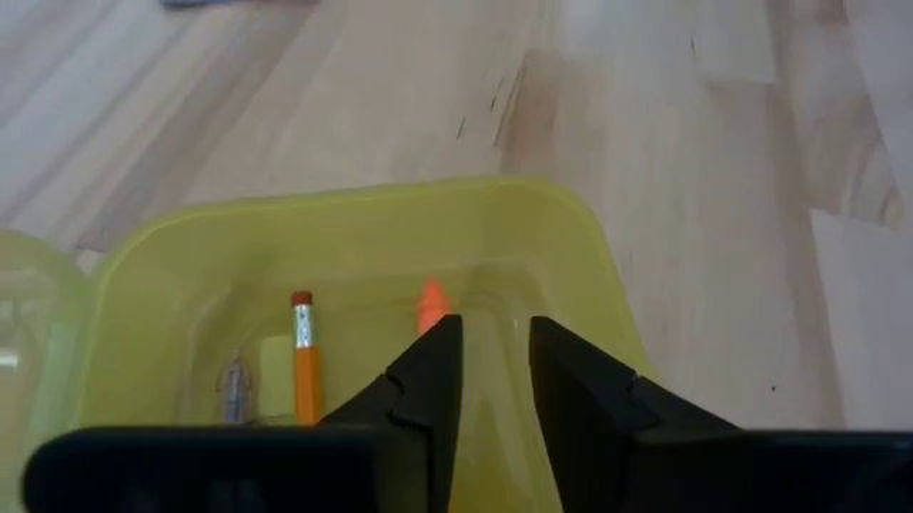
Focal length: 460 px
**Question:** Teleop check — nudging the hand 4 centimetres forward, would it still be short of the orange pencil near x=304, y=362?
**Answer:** no

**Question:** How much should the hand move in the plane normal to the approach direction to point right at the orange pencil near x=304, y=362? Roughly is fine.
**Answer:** 6 centimetres left, then 2 centimetres down

